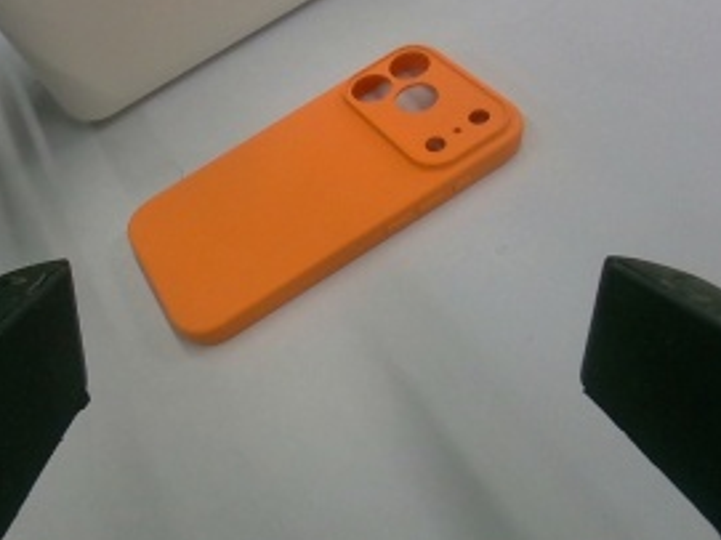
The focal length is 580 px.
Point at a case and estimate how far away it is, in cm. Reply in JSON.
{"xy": [328, 184], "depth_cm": 22.1}
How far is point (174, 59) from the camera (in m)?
0.282
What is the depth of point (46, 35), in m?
0.245
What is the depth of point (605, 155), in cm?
21.0
